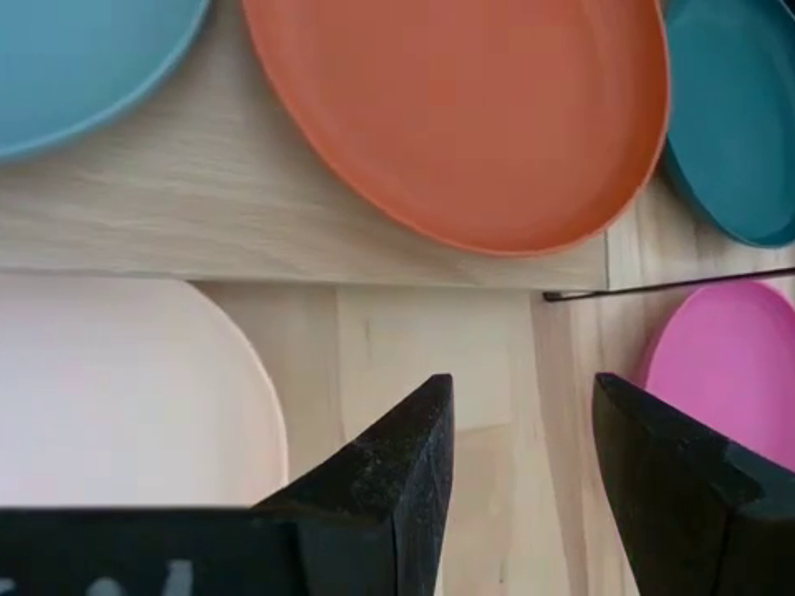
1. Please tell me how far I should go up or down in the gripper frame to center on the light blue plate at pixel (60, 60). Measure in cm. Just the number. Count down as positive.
-6.8
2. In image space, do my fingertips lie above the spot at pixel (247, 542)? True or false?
true
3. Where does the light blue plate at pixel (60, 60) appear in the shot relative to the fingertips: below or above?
above
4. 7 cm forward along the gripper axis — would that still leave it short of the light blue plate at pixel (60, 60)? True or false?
true
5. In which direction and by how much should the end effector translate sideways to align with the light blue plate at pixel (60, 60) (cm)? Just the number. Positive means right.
-14.8
